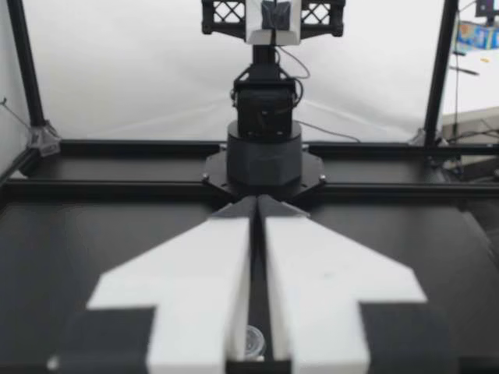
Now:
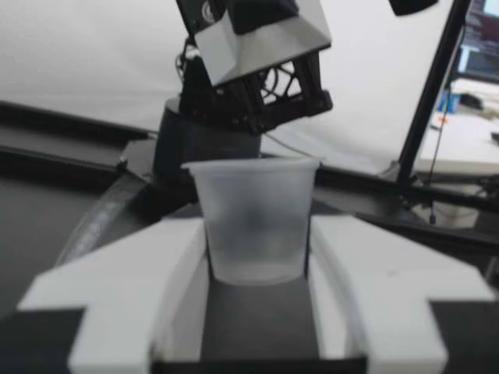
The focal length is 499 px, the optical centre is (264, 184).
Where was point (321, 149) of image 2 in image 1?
[360, 125]
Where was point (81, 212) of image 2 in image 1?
[185, 221]
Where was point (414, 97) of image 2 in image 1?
[430, 70]
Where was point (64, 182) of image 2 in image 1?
[169, 200]
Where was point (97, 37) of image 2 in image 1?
[166, 70]
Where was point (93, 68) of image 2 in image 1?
[168, 94]
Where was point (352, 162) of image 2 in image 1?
[386, 133]
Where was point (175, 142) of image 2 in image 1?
[239, 158]
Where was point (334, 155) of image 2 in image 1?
[371, 129]
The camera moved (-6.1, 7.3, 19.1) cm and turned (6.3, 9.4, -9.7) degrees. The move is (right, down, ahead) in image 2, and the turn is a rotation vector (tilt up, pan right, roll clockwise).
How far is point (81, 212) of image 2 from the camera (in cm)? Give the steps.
Match in image 1: (185, 221)
Lens distortion: small
With the camera's turn undone = (185, 221) rotated by (-6.3, -9.4, 9.7) degrees = (86, 258)
Parallax in y = 258 - 212 = 46 px
Pixels from centre = 258 - 184 = 74 px
Depth = (focal length * move down - pixels from centre * move ahead) / parallax = (499 * 7.3 - 74 * 19.1) / 46 = (3642.7 - 1413.4) / 46 = 2229.3 / 46 = 48.5 cm
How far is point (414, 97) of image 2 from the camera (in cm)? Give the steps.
Match in image 1: (430, 70)
Lens distortion: small
With the camera's turn undone = (430, 70) rotated by (-6.3, -9.4, 9.7) degrees = (353, 151)
Parallax in x = 353 - 414 = -61 px
Pixels from centre = 353 - 264 = 89 px
Depth = (focal length * move right - pixels from centre * move ahead) / parallax = (499 * (-6.1) - 89 * 19.1) / (-61) = (-3043.9 - 1699.9) / (-61) = -4743.8 / (-61) = 77.8 cm
